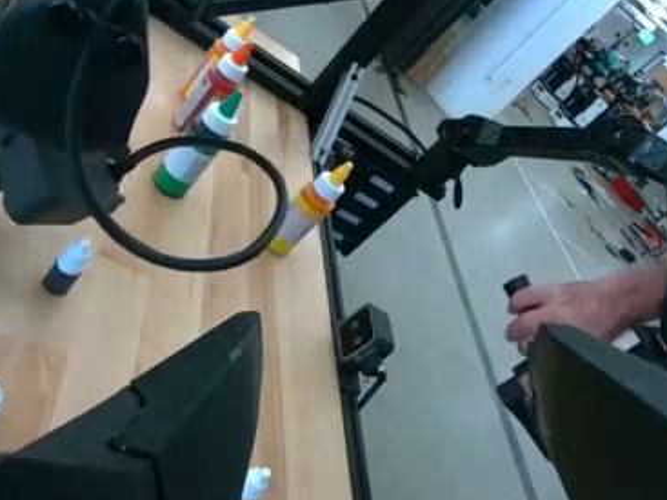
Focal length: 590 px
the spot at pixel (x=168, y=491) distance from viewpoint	0.061 meters.
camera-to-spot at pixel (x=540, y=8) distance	3.430 meters.
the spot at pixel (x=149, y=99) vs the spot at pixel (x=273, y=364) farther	The spot at pixel (x=149, y=99).
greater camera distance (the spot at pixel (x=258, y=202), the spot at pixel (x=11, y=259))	The spot at pixel (x=258, y=202).
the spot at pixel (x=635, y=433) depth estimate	0.074 meters.
